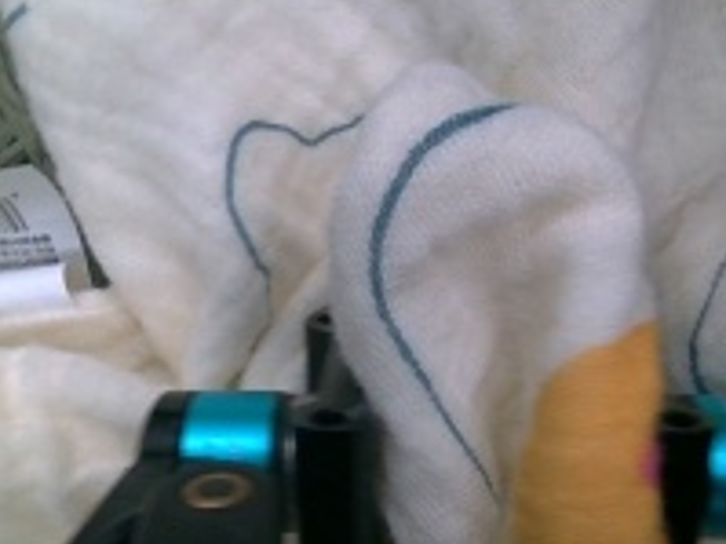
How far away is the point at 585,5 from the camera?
0.296ft

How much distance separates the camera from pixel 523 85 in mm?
93

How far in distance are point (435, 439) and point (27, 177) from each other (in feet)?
0.19

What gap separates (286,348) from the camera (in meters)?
0.10

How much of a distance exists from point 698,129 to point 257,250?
2.11 inches

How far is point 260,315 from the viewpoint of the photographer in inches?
3.82

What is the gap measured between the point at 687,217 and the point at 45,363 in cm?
8.0

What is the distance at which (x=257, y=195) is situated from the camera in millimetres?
95

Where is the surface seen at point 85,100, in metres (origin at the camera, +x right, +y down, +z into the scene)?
(-0.033, -0.020, 0.097)

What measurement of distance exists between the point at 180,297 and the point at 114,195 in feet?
0.05

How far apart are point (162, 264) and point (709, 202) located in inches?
2.57

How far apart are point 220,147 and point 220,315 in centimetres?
2.0

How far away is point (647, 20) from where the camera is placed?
91 millimetres

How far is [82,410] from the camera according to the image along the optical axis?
99mm

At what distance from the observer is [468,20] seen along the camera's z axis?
93 millimetres

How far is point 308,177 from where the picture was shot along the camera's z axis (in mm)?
95

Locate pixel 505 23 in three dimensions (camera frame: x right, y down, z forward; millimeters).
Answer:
(16, -28, 92)

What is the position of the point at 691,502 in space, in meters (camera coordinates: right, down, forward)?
(0.033, 0.023, 0.076)
